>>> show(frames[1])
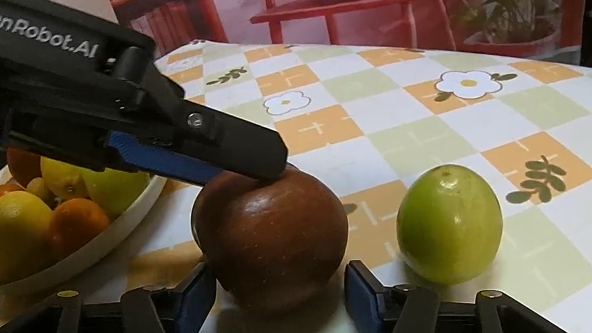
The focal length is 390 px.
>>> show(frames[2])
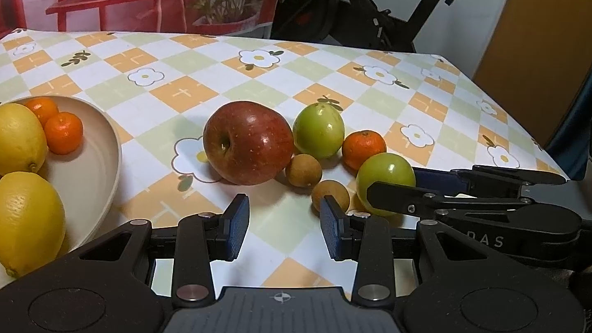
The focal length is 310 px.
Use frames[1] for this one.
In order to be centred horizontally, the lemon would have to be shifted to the right.
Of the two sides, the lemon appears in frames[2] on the left.
